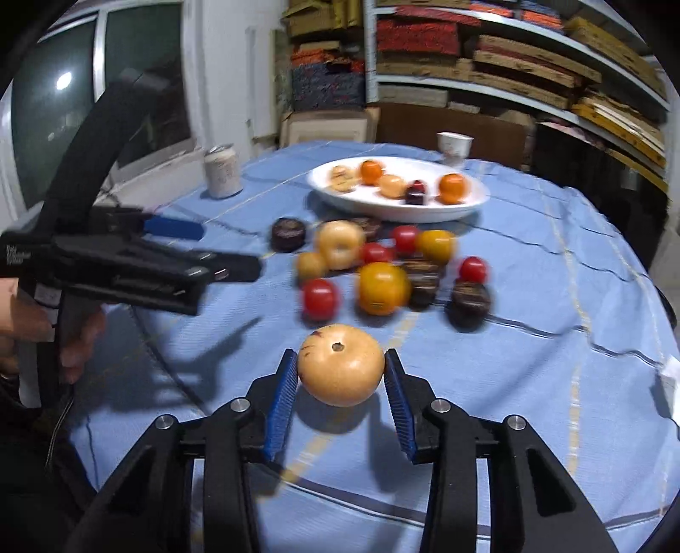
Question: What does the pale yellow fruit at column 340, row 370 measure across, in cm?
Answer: Around 3.9 centimeters

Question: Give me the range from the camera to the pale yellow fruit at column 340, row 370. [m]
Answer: Around 0.105 meters

